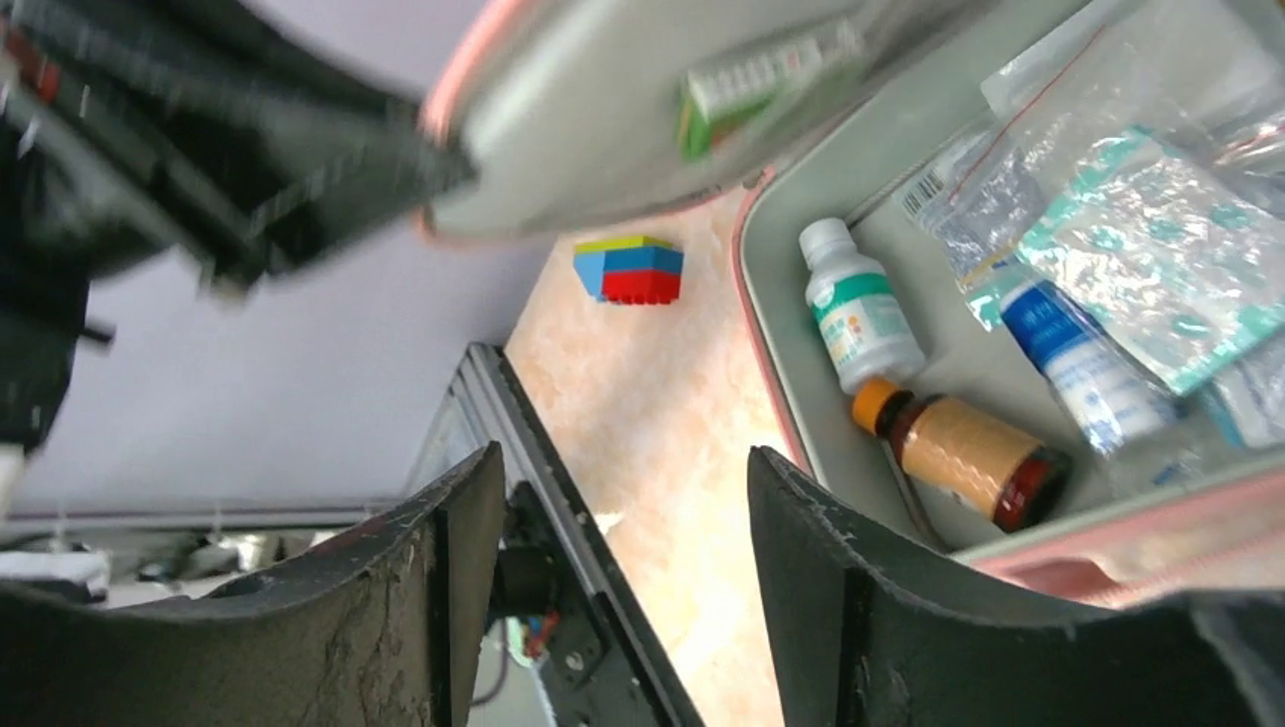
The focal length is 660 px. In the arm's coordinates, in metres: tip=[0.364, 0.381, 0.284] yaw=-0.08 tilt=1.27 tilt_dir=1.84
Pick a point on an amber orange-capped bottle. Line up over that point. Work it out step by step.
Amber orange-capped bottle: pixel (961, 450)
Going straight down, the gripper lands at: (983, 493)
Error right in the picture ~ -0.007 m
Error up in the picture ~ 0.020 m
Picture right, in the arm's axes = (cos(yaw), sin(yaw)) = (cos(-0.08), sin(-0.08)) = (0.997, -0.080)
Picture up, in the arm's axes = (-sin(yaw), cos(yaw)) = (0.080, 0.997)
Move = error right * picture right + error up * picture up = -0.007 * (0.997, -0.080) + 0.020 * (0.080, 0.997) = (-0.005, 0.021) m
New position = tip + move = (0.364, 0.381) + (-0.005, 0.021) = (0.359, 0.402) m
Length of the move = sqrt((-0.005)**2 + 0.021**2) = 0.022 m
Lined up to begin with (within 0.02 m)? 0.022 >= 0.02, so no
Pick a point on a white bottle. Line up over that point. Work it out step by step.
White bottle: pixel (867, 336)
Going straight down, the gripper lands at: (983, 493)
Error right in the picture ~ -0.048 m
Error up in the picture ~ 0.082 m
Picture right, in the arm's axes = (cos(yaw), sin(yaw)) = (cos(-0.08), sin(-0.08)) = (0.997, -0.080)
Picture up, in the arm's axes = (-sin(yaw), cos(yaw)) = (0.080, 0.997)
Move = error right * picture right + error up * picture up = -0.048 * (0.997, -0.080) + 0.082 * (0.080, 0.997) = (-0.041, 0.086) m
New position = tip + move = (0.364, 0.381) + (-0.041, 0.086) = (0.323, 0.467) m
Length of the move = sqrt((-0.041)**2 + 0.086**2) = 0.095 m
Lined up to begin with (within 0.02 m)? 0.095 >= 0.02, so no
